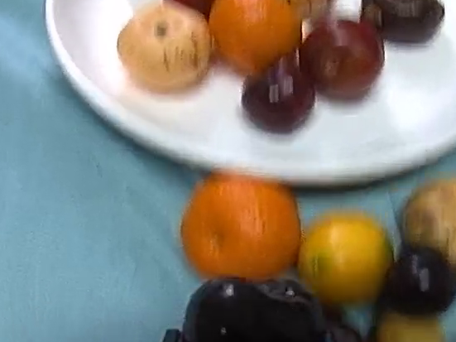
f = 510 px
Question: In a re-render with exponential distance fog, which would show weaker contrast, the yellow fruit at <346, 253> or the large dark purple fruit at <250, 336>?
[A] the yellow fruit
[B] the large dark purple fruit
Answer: [A] the yellow fruit

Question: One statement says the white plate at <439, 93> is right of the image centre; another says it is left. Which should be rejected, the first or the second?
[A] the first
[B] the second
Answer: [B] the second

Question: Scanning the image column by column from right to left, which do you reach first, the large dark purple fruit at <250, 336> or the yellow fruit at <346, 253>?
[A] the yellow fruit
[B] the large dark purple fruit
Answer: [A] the yellow fruit

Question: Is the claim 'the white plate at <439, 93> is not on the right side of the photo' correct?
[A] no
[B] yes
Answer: [A] no

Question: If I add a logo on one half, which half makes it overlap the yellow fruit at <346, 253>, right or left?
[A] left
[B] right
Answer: [B] right

